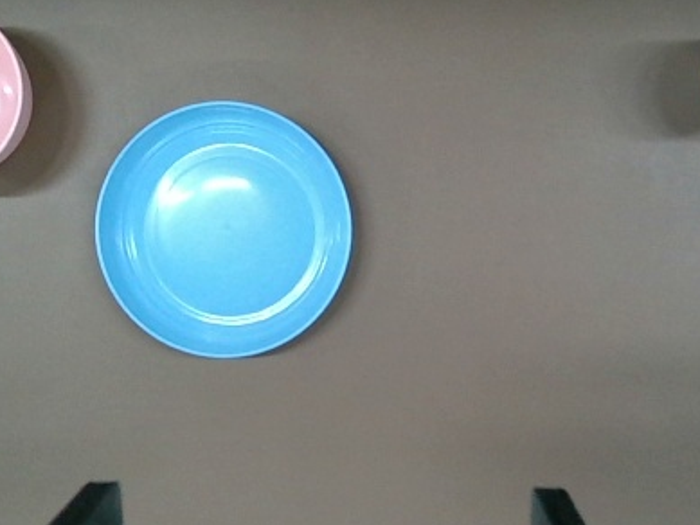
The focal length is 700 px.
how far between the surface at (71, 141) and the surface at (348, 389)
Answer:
Roughly 0.302 metres.
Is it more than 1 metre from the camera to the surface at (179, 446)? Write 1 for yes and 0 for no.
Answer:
0
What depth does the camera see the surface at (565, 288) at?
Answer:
The depth is 0.556 metres.
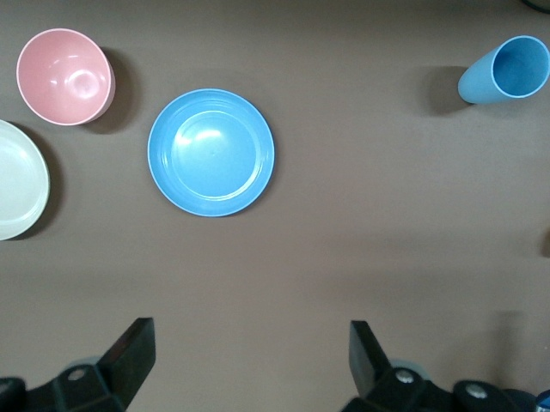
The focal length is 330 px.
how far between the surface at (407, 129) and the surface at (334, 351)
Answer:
Roughly 0.401 metres.
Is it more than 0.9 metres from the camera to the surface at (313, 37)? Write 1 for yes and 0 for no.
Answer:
0
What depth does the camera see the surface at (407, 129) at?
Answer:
The depth is 0.540 metres.
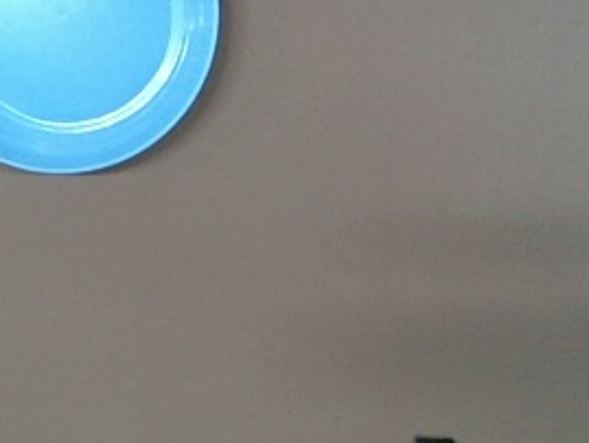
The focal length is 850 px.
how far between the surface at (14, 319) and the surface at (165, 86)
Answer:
Roughly 0.187 metres.
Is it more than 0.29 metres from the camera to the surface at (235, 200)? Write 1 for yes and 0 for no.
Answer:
1
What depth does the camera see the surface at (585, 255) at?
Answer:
The depth is 0.585 metres.
